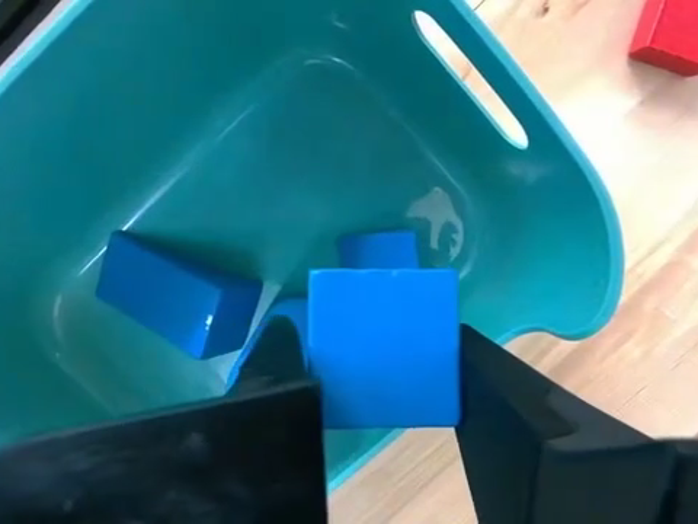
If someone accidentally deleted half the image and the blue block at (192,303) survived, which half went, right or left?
right

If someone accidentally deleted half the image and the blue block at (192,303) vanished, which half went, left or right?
left

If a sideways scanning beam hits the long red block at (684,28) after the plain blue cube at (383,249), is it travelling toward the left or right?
right

